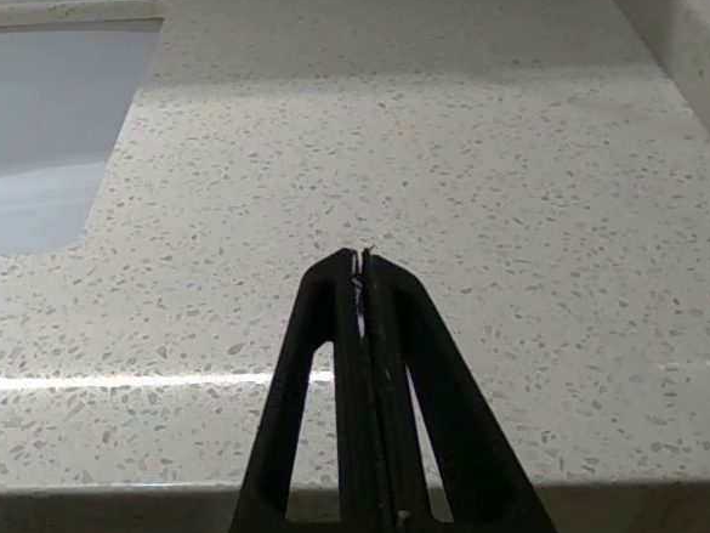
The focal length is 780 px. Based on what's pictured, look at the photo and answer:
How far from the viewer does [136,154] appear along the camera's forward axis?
1.278 ft

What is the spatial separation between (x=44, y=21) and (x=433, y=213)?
37.6 centimetres

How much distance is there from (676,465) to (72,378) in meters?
0.195

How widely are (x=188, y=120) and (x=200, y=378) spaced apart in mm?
193

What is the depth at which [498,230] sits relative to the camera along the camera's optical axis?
0.321 metres

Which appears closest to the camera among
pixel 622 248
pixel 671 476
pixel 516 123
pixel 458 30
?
pixel 671 476

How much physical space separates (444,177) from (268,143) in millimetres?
92

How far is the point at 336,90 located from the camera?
42.9cm

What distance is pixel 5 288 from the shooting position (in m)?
0.308

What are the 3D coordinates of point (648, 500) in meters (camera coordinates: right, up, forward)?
(0.086, -0.069, 0.232)

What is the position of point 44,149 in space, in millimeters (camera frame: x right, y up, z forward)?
(-244, 91, 604)

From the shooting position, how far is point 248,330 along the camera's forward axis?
28.1 centimetres

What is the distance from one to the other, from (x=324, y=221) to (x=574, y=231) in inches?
3.97

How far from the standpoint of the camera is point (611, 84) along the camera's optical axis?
413mm

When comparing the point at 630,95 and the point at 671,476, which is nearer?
the point at 671,476

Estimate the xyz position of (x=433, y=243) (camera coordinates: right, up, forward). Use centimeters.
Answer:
(3.1, 0.9, 31.6)

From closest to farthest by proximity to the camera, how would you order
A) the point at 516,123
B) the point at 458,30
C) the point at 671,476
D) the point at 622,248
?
the point at 671,476
the point at 622,248
the point at 516,123
the point at 458,30

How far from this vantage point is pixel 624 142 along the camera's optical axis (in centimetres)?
36.7

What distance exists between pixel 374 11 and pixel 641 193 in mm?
246

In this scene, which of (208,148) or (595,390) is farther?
(208,148)

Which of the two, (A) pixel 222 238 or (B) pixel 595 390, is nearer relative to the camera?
(B) pixel 595 390

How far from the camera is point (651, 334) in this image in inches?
10.70

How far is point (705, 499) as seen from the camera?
232 mm
